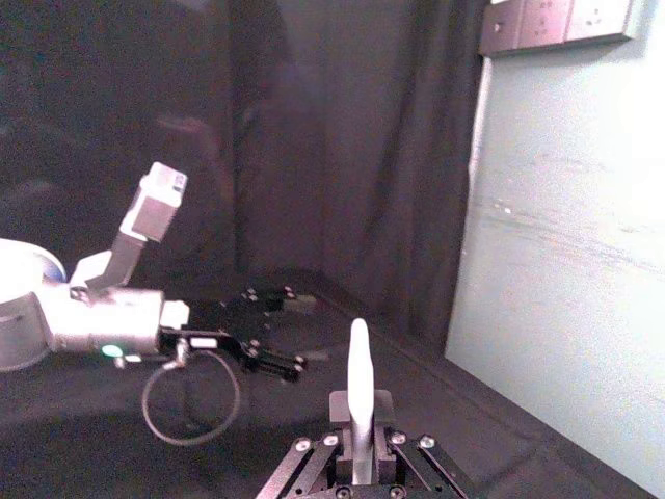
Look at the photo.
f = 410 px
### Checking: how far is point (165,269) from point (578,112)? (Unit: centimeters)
81 centimeters

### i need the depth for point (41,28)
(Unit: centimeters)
63 centimeters

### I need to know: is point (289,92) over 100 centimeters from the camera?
Nope

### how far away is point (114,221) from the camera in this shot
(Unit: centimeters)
75 centimeters

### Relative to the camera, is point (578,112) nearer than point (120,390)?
Nope

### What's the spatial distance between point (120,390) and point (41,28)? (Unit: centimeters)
57 centimeters

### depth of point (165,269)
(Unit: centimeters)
81 centimeters

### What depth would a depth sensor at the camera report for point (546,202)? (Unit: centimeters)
76 centimeters

